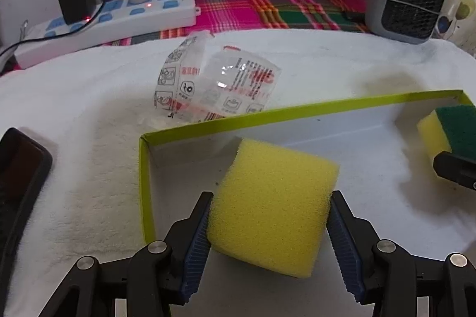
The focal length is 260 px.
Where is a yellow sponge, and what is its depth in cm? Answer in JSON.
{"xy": [272, 200], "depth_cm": 10.9}
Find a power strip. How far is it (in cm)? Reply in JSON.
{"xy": [166, 9], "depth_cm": 25.2}
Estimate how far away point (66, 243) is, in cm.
10.6
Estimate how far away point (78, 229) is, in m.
0.114
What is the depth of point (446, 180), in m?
0.170
